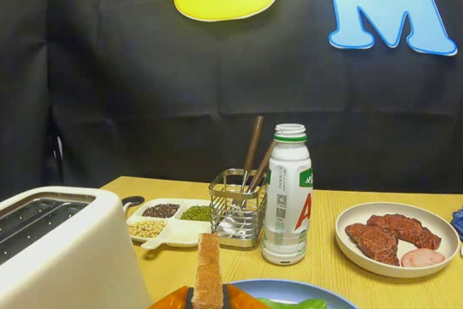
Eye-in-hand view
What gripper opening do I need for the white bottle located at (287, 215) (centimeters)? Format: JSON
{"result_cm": 5.4}
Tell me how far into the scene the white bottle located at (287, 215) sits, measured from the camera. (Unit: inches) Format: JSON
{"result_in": 13.0}
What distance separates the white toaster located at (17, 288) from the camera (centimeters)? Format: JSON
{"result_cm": 10.2}
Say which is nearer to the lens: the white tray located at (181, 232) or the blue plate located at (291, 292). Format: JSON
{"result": "blue plate"}
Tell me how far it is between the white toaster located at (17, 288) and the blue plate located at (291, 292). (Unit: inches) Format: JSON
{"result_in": 10.3}
